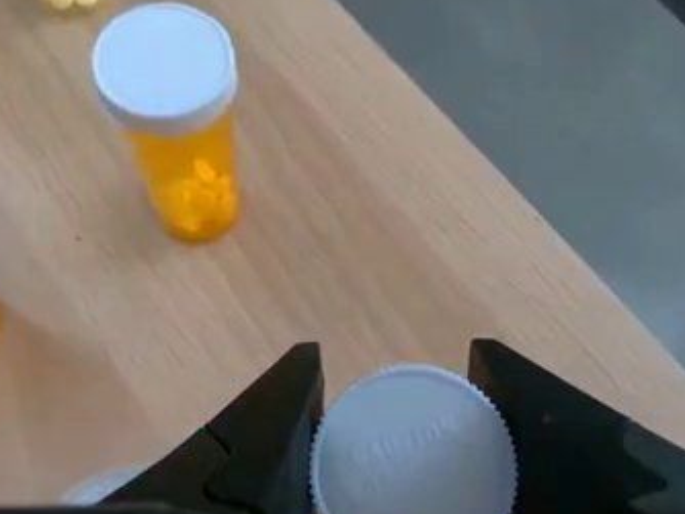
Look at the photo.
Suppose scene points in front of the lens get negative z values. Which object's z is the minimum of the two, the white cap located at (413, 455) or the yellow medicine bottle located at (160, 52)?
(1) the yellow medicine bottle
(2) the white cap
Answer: 1
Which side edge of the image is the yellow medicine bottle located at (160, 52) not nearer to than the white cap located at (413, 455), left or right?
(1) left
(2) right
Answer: 2
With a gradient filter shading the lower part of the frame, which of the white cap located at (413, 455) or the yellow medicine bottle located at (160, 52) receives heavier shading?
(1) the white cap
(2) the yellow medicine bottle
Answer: 1
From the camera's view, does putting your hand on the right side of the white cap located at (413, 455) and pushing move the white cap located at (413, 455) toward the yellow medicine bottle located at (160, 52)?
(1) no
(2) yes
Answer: 2
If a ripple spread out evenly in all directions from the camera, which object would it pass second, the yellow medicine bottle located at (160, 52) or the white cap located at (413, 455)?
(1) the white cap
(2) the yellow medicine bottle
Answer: 2
